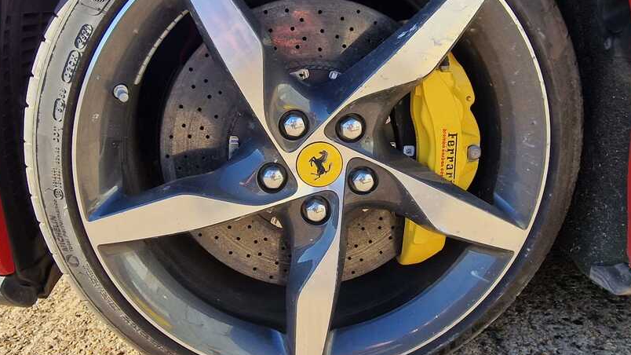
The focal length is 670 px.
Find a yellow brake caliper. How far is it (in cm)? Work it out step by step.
Location: (441, 144)
Endpoints: (424, 260), (453, 56)
Apparent size = sqrt((453 - 424)^2 + (260 - 56)^2) = 206 px
Actual size: about 26.5 cm
Depth = focal length * actual size / apparent size = 670 * 26.5 / 206 = 86.2 cm
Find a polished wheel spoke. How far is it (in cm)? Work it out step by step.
Location: (183, 203)
Endpoints: (85, 229), (291, 192)
Apparent size = sqrt((291 - 85)^2 + (229 - 192)^2) = 209 px
Actual size: about 24.6 cm
Depth = focal length * actual size / apparent size = 670 * 24.6 / 209 = 78.9 cm
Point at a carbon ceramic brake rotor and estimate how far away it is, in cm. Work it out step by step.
Location: (223, 122)
Endpoints: (254, 277), (290, 0)
Apparent size = sqrt((290 - 254)^2 + (277 - 0)^2) = 279 px
Actual size: about 36.1 cm
Depth = focal length * actual size / apparent size = 670 * 36.1 / 279 = 86.7 cm
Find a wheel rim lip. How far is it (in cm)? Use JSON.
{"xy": [341, 333], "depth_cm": 87.4}
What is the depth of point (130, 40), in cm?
76.6
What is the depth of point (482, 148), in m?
0.905
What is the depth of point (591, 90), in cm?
85.2
